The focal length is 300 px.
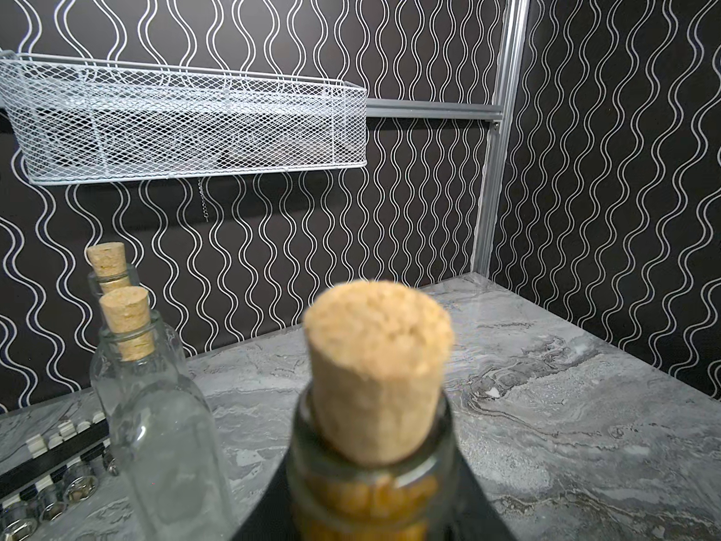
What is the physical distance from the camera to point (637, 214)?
20.72 inches

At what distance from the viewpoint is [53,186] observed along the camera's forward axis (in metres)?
0.43

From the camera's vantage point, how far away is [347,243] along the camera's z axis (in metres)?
0.67

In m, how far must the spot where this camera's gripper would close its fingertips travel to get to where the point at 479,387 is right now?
0.45

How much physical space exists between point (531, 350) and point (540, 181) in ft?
1.25

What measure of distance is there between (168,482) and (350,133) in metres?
0.42

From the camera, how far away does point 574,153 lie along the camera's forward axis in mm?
604

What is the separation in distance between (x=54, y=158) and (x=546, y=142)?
823mm

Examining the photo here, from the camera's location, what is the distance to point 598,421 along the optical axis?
1.382ft

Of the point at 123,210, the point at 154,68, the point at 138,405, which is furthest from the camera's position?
the point at 123,210

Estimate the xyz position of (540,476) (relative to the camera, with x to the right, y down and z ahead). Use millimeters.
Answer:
(217, 230, 361)

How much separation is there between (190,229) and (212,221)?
0.04 meters

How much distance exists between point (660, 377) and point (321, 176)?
0.69 meters

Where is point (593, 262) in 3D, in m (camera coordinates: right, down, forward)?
(0.497, -0.017, 0.613)

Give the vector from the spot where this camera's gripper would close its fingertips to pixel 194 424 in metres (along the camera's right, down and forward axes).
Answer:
(-0.116, 0.051, 0.118)

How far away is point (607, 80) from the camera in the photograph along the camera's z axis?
1.719 feet

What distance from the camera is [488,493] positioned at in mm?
348

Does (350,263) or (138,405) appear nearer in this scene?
(138,405)

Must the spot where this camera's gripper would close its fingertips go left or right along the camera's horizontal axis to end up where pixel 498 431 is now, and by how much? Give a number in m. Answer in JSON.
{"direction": "right", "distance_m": 0.184}

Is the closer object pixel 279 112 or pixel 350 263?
pixel 279 112

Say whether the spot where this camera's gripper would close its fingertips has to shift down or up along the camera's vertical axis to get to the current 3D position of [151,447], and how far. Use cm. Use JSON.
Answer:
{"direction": "down", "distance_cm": 5.8}

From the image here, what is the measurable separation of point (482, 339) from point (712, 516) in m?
0.33

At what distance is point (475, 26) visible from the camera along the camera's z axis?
2.063 feet

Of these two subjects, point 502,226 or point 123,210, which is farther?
point 502,226

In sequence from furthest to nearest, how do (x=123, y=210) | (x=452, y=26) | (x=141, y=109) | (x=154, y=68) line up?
(x=452, y=26), (x=123, y=210), (x=154, y=68), (x=141, y=109)

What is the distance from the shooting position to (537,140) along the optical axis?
672 millimetres

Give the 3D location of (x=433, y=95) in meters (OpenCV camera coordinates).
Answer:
(0.162, -0.360, 0.638)
